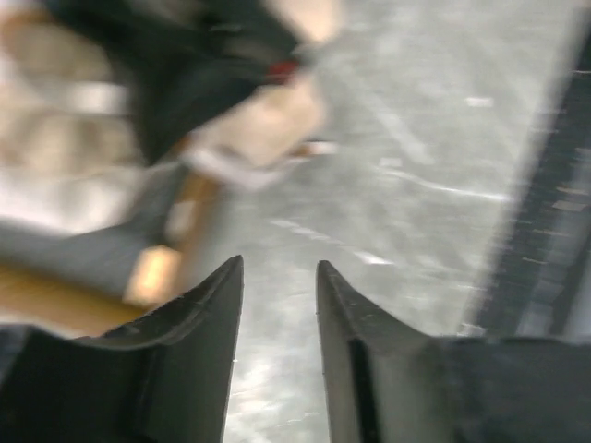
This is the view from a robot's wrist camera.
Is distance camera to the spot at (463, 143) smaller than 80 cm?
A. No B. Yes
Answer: B.
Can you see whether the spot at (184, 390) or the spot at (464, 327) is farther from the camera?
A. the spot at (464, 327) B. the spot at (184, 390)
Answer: A.
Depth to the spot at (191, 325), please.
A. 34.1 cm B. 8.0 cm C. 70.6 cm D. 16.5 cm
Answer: B.
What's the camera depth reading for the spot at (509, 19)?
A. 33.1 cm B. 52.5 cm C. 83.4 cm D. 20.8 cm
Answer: A.
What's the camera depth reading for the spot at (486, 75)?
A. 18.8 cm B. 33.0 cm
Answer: B.
